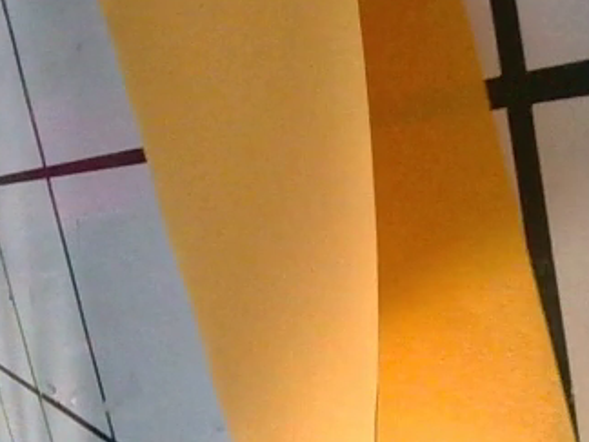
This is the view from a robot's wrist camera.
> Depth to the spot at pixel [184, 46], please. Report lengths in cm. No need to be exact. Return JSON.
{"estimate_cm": 15}
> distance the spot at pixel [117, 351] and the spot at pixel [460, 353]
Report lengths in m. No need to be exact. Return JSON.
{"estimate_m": 0.16}
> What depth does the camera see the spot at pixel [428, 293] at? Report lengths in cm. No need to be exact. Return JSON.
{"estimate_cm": 11}
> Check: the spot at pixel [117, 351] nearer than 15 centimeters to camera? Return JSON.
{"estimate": false}
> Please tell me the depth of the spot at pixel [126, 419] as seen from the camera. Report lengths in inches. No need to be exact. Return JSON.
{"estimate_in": 10}
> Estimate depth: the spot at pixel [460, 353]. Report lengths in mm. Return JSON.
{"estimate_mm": 103}
